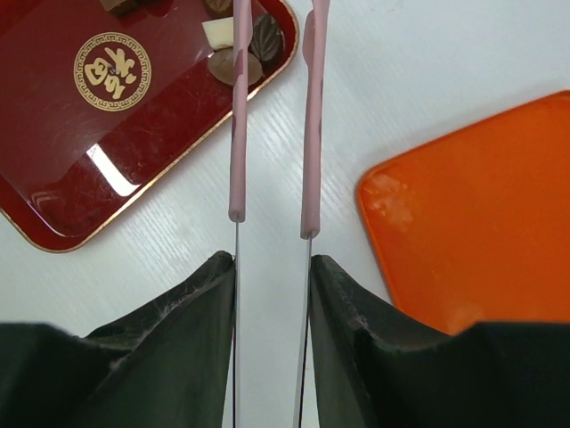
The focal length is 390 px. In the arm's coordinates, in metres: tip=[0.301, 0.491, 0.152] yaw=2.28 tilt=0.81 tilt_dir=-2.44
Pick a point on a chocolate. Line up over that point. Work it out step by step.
Chocolate: at (223, 67)
Going straight down, the gripper lands at: (272, 226)
Error right in the picture ≈ -0.034 m
Error up in the picture ≈ 0.109 m
Picture right, in the arm's axes = (cos(yaw), sin(yaw)) = (cos(2.28), sin(2.28)) = (-0.651, 0.759)
Picture up, in the arm's axes = (-sin(yaw), cos(yaw)) = (-0.759, -0.651)
Move = error right · picture right + error up · picture up = -0.034 · (-0.651, 0.759) + 0.109 · (-0.759, -0.651) = (-0.061, -0.097) m
Target = tip + move = (0.301, 0.491) + (-0.061, -0.097) = (0.240, 0.394) m
Length of the move = √((-0.061)² + (-0.097)²) = 0.115 m
Already lined up (within 0.02 m)? 0.115 ≥ 0.02, so no
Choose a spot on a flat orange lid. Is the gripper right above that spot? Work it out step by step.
Flat orange lid: at (509, 214)
Going straight down, the gripper lands at: (272, 226)
Error right in the picture ≈ 0.176 m
Error up in the picture ≈ 0.011 m
Picture right, in the arm's axes = (cos(yaw), sin(yaw)) = (cos(2.28), sin(2.28)) = (-0.651, 0.759)
Picture up, in the arm's axes = (-sin(yaw), cos(yaw)) = (-0.759, -0.651)
Move = error right · picture right + error up · picture up = 0.176 · (-0.651, 0.759) + 0.011 · (-0.759, -0.651) = (-0.123, 0.126) m
Target = tip + move = (0.301, 0.491) + (-0.123, 0.126) = (0.178, 0.617) m
Length of the move = √((-0.123)² + 0.126²) = 0.176 m
Lined up (within 0.02 m)? 0.176 ≥ 0.02, so no
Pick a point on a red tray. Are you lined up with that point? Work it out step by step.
Red tray: at (11, 152)
Going straight down, the gripper lands at: (272, 226)
Error right in the picture ≈ -0.191 m
Error up in the picture ≈ 0.053 m
Picture right, in the arm's axes = (cos(yaw), sin(yaw)) = (cos(2.28), sin(2.28)) = (-0.651, 0.759)
Picture up, in the arm's axes = (-sin(yaw), cos(yaw)) = (-0.759, -0.651)
Move = error right · picture right + error up · picture up = -0.191 · (-0.651, 0.759) + 0.053 · (-0.759, -0.651) = (0.084, -0.179) m
Target = tip + move = (0.301, 0.491) + (0.084, -0.179) = (0.385, 0.312) m
Length of the move = √(0.084² + (-0.179)²) = 0.198 m
Lined up (within 0.02 m)? 0.198 ≥ 0.02, so no
